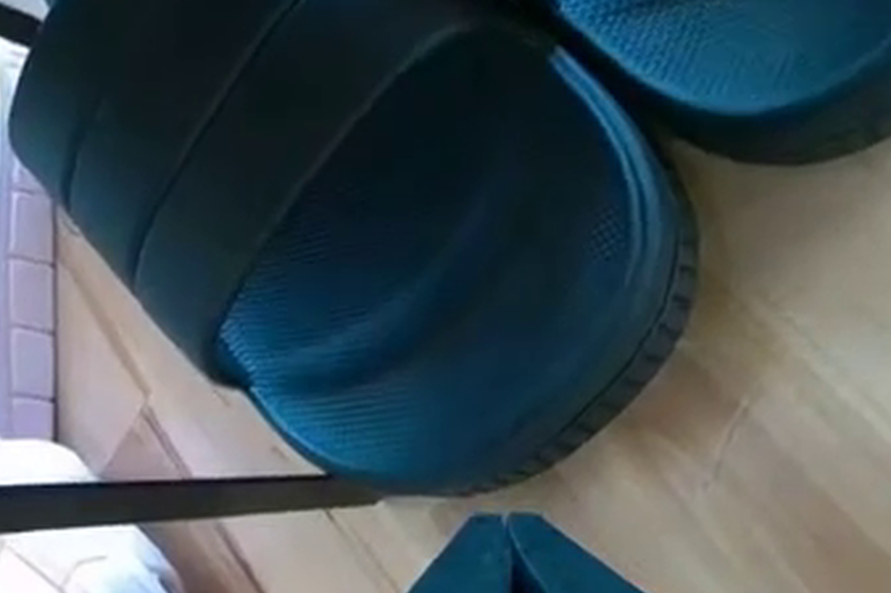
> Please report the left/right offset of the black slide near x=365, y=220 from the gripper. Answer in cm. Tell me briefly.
Roughly 2.3 centimeters left.
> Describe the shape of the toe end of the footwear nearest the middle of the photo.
It is broad and rounded.
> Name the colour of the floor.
Light brown or tan
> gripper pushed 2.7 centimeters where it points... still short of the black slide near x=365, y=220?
Yep.
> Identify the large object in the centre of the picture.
It is a dark blue slide sandal.
